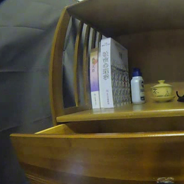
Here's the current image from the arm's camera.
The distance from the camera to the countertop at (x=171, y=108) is 10.2 in.
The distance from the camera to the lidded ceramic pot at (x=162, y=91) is 18.1 in.
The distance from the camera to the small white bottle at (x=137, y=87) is 19.3 in.
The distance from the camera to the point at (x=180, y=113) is 9.2 in.
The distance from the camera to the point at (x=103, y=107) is 18.7 in.
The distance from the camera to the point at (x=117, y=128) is 14.0 in.
